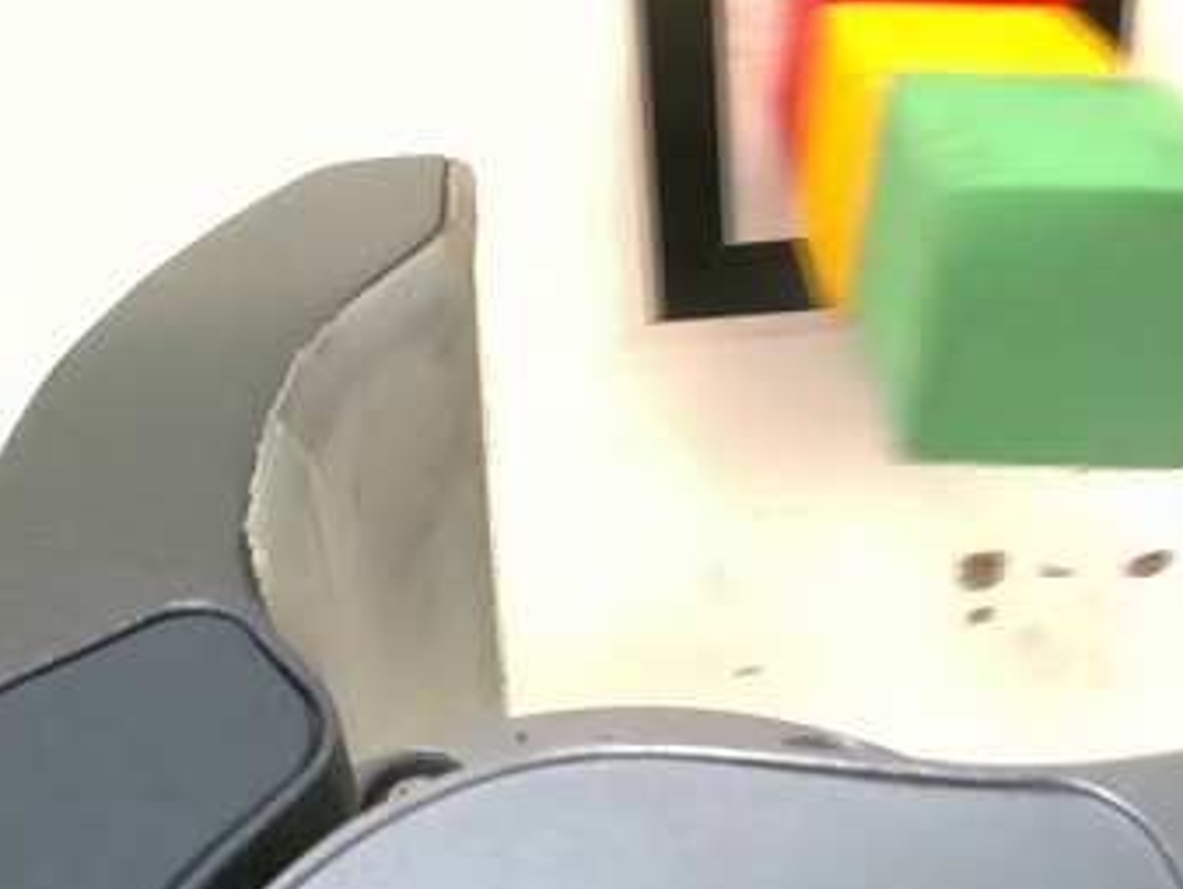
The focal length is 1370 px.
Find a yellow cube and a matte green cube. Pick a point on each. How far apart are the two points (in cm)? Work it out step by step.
Yellow cube: at (873, 36), depth ≈ 21.5 cm
Matte green cube: at (1069, 246), depth ≈ 16.5 cm
Difference across the image ≈ 3.6 cm
Depth difference = 21.5 − 16.5 = 5.0 cm
Total distance = √(difference across the image² + depth difference²) = √(3.6² + 5.0²) = 6.2 cm
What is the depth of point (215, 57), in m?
0.286
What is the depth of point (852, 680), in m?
0.355
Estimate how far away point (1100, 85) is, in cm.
18.8
